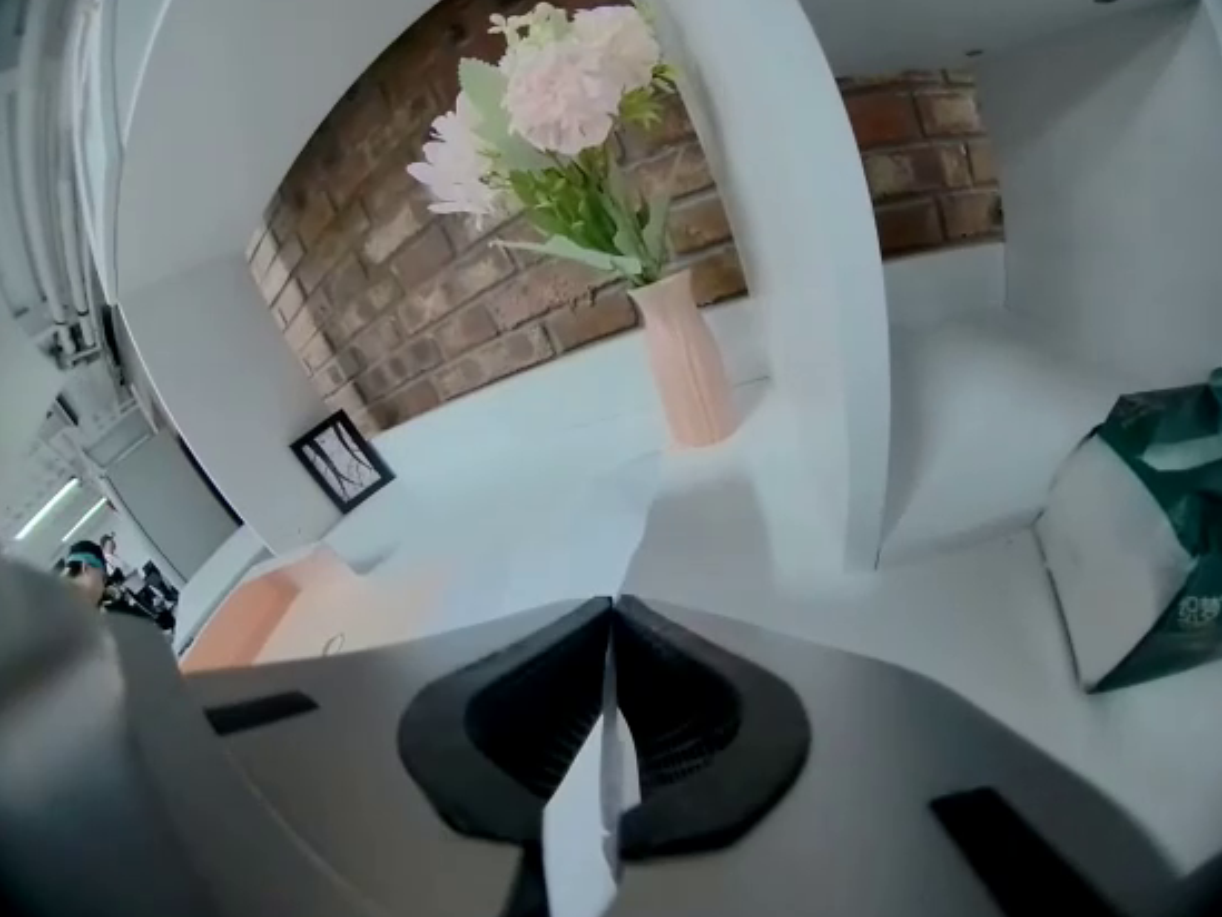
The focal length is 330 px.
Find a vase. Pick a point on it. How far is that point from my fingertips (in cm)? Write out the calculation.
Where the fingertips would meet: pixel (595, 597), depth: about 10.7 cm
Vase: pixel (688, 357), depth: about 22.6 cm
Forward = object depth - fingertip depth = 22.6 - 10.7 = 11.9 cm
Right of the fingertips: about 5.7 cm
Down from the fingertips: about -11.0 cm
Distance = sqrt(forward^2 + right^2 + down^2) = sqrt(11.9^2 + 5.7^2 + (-11.0)^2) = 17.2 cm
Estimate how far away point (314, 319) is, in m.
0.49
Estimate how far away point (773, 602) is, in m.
0.14
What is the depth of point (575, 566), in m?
0.21
